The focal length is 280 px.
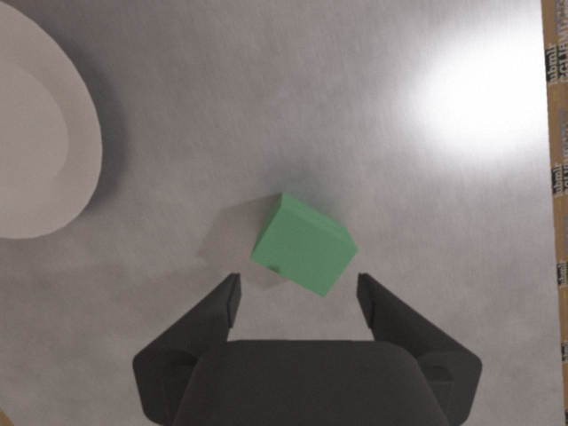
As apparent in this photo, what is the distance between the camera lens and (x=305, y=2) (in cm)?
18.9

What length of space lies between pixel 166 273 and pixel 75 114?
14.2cm

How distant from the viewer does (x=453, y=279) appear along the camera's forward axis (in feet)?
0.804

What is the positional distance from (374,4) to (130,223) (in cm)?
24.7

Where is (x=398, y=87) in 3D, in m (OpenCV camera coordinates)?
(0.083, -0.091, 0.202)

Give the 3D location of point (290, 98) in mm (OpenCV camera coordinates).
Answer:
(5, -85, 206)

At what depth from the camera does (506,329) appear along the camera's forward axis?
25.9 centimetres

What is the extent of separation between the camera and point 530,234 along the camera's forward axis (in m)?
0.232

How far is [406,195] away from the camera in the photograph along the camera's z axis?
22.5 cm

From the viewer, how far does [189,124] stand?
214 mm

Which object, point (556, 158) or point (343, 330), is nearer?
point (343, 330)

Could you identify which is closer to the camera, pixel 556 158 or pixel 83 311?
pixel 83 311

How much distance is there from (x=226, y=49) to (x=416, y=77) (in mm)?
136

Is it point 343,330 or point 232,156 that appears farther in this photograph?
point 343,330

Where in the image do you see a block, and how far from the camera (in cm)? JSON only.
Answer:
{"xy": [303, 246], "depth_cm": 19.2}

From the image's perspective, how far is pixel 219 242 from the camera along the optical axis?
24.1 centimetres

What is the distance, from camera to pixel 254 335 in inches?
10.55

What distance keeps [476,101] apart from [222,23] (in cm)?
18.9
